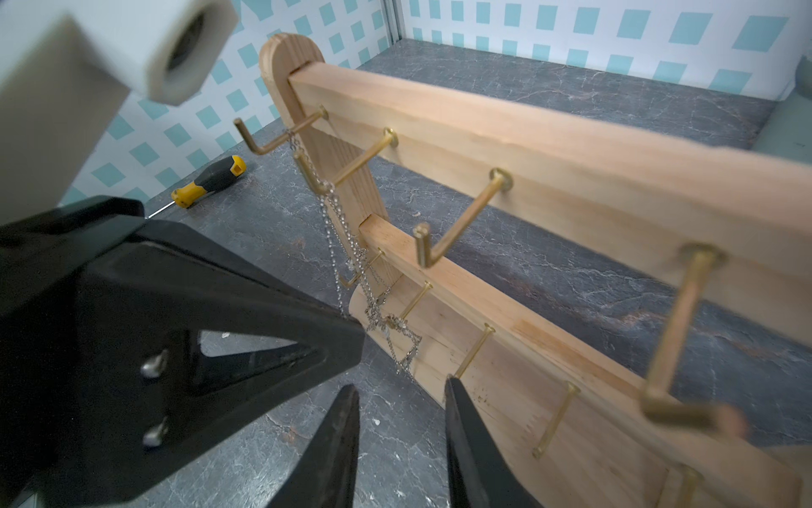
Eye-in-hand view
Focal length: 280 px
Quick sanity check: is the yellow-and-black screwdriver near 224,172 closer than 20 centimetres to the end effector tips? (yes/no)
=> No.
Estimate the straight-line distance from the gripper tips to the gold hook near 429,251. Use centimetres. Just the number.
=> 6
